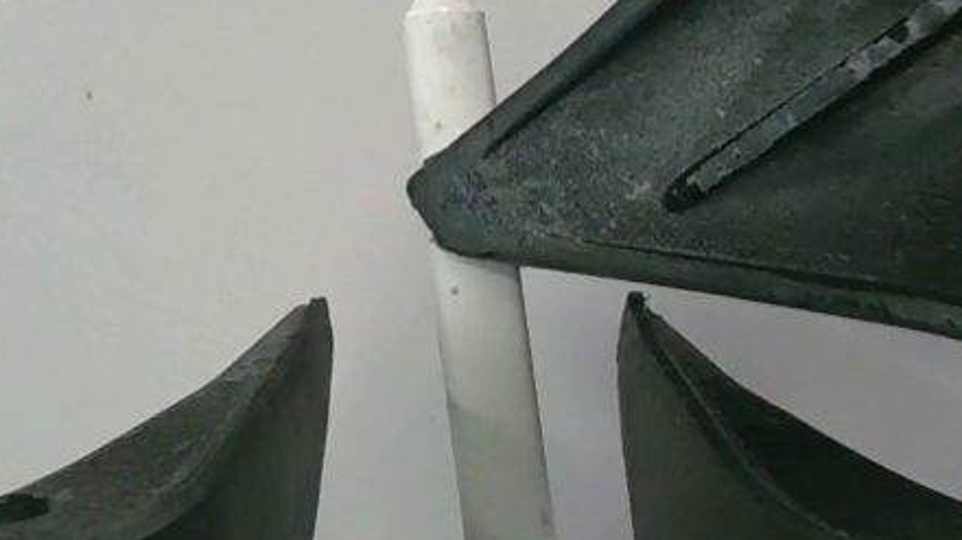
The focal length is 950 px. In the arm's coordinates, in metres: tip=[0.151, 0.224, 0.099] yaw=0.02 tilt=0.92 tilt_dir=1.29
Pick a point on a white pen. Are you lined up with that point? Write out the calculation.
White pen: pixel (501, 471)
Going straight down, the gripper lands at: (476, 325)
Gap right in the picture ≈ -0.004 m
Gap up in the picture ≈ -0.017 m
Picture right, in the arm's axes = (cos(yaw), sin(yaw)) = (cos(0.02), sin(0.02)) = (1.000, 0.020)
Picture up, in the arm's axes = (-sin(yaw), cos(yaw)) = (-0.020, 1.000)
Move = gap right · picture right + gap up · picture up = -0.004 · (1.000, 0.020) + (-0.017) · (-0.020, 1.000) = (-0.004, -0.017) m
Goal = tip + move = (0.151, 0.224) + (-0.004, -0.017) = (0.147, 0.207) m
Length of the move = √((-0.004)² + (-0.017)²) = 0.017 m
Lined up (within 0.02 m)? 0.017 < 0.02, so yes
